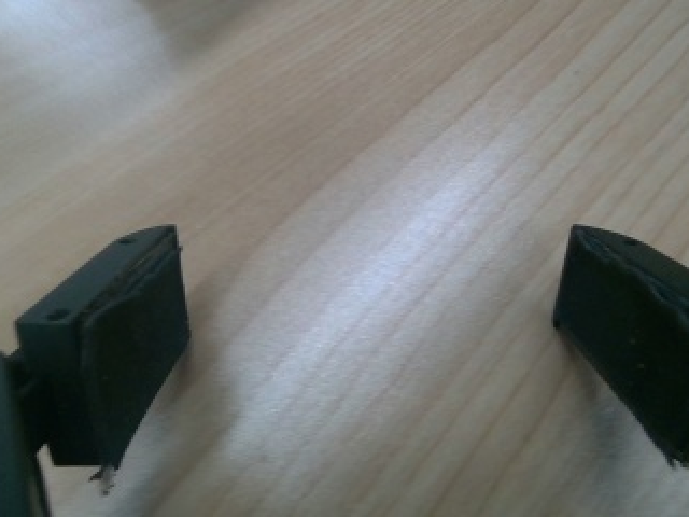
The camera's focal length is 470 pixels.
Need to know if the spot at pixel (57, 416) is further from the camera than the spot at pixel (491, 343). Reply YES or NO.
NO
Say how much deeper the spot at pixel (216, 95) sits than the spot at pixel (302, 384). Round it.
About 3 centimeters
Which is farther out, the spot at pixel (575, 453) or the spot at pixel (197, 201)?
The spot at pixel (197, 201)
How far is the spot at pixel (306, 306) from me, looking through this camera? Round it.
About 11 centimeters
